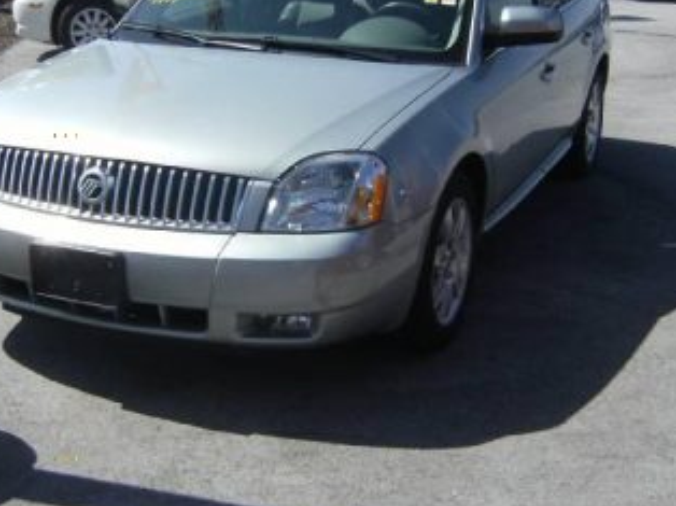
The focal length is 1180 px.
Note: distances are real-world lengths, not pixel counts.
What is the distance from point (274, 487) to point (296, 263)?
0.72m

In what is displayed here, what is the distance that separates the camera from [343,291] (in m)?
3.99

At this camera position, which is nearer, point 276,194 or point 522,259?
point 276,194

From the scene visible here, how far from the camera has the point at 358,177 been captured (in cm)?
403

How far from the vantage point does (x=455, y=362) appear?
4705 millimetres

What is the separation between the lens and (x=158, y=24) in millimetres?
5443

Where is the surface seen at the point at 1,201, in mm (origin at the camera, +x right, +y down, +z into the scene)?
(-1226, -188, 4256)

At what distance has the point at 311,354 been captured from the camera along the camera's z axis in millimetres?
4715

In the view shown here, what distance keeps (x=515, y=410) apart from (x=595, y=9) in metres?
3.88

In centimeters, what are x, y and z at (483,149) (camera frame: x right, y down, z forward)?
(60, -43, 490)

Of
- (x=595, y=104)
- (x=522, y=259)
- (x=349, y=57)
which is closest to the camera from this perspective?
(x=349, y=57)

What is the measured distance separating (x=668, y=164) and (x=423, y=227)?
4.40 metres

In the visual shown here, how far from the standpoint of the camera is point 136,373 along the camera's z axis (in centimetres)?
451

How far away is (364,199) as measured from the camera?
402cm

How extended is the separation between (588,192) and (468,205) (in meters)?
2.80

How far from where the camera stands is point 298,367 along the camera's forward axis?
460cm

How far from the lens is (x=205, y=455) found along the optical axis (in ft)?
12.8

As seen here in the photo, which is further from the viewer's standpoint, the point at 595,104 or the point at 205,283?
the point at 595,104

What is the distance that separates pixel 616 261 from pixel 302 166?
102 inches

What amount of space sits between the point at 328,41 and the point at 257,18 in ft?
1.38

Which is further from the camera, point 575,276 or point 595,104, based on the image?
point 595,104

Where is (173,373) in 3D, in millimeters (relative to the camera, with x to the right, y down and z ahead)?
(-632, 462, 4522)

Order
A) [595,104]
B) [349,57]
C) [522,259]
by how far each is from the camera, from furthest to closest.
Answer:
[595,104]
[522,259]
[349,57]
